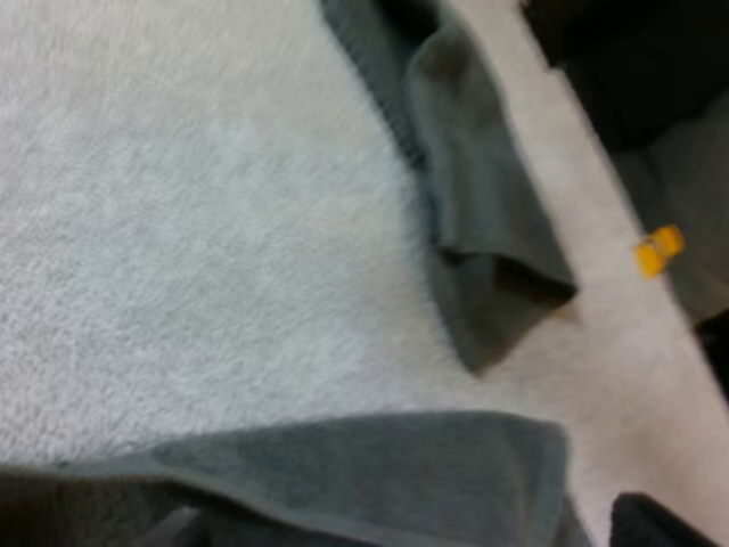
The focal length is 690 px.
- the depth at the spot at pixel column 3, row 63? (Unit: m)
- 0.222 metres
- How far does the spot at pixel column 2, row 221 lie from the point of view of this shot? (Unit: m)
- 0.197 metres
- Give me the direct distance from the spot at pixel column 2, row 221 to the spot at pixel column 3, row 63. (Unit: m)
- 0.060 metres
